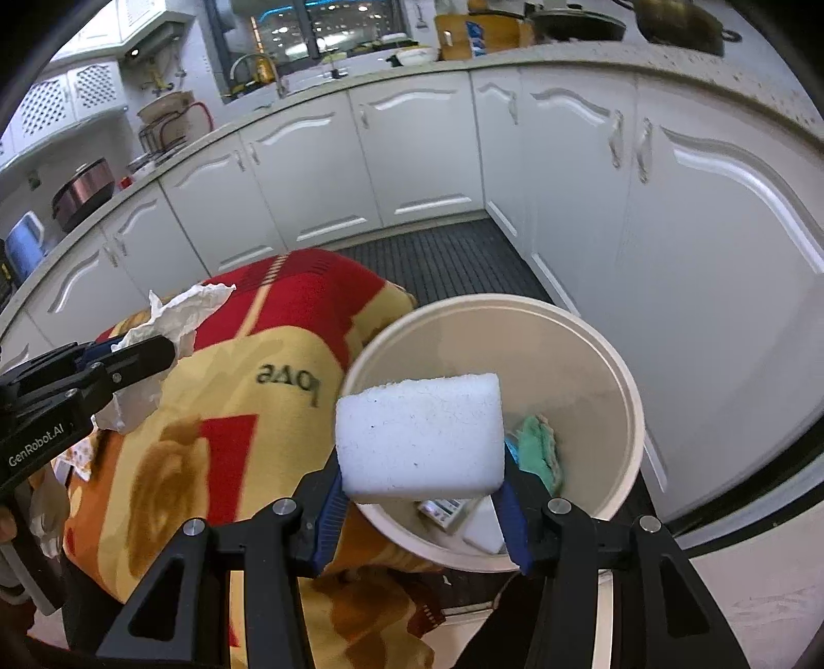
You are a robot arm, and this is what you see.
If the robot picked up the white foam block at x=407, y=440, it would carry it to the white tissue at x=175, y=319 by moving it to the left in the frame.
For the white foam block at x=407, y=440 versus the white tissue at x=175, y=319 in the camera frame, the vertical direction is down.
